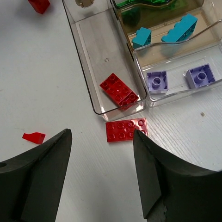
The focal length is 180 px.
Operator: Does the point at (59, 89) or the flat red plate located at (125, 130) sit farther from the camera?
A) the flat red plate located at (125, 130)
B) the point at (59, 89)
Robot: B
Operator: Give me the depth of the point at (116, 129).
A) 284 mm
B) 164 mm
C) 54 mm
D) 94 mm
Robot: A
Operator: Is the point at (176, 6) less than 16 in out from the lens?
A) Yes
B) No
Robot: A
